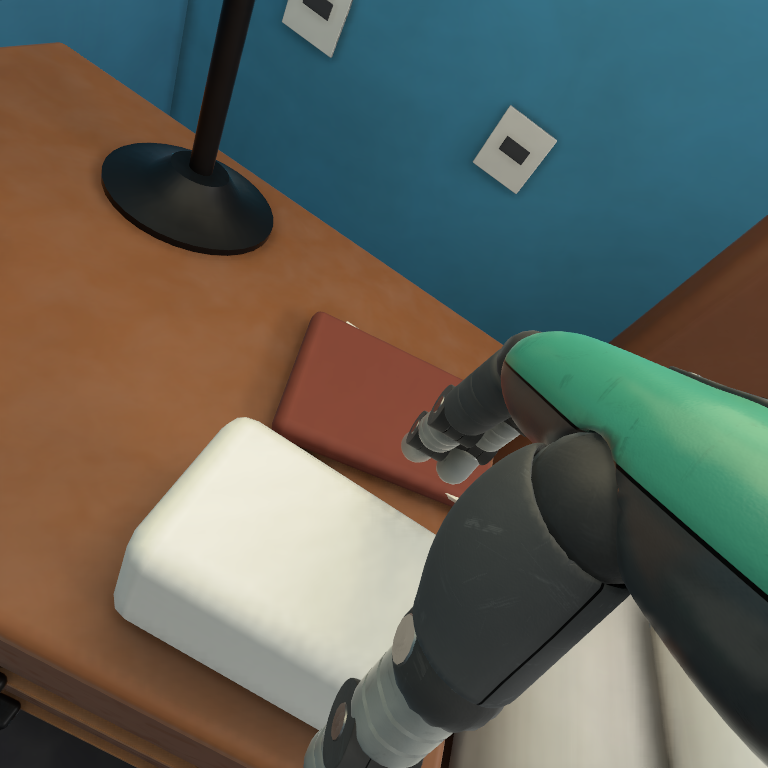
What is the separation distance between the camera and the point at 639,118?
3.884ft

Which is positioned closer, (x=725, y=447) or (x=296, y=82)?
(x=725, y=447)

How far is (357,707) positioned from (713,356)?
0.744m

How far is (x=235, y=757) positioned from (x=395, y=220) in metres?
1.493

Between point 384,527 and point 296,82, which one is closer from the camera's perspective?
point 384,527

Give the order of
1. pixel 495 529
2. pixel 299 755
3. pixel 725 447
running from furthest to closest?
pixel 299 755 > pixel 495 529 > pixel 725 447

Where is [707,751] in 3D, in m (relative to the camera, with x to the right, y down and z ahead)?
(0.380, 0.431, 0.544)

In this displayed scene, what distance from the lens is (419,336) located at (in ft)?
1.895

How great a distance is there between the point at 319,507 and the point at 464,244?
1411 millimetres

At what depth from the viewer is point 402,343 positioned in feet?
1.813

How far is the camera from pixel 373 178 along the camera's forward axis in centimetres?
148.1

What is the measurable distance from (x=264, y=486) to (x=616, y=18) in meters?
1.378

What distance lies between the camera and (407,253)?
1605mm

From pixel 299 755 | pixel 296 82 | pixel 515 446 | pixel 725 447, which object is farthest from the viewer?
pixel 296 82

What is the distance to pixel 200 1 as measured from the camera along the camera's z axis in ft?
4.330

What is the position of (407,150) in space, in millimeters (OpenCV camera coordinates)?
(71, -705, 1399)

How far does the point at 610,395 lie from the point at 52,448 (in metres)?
0.341

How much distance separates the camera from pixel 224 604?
20.6 centimetres

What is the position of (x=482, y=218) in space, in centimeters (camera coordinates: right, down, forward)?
(31.0, -52.0, 145.6)

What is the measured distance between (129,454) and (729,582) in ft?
1.147

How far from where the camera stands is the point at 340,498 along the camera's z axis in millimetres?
259

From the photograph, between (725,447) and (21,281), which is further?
(21,281)

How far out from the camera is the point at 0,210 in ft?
1.296
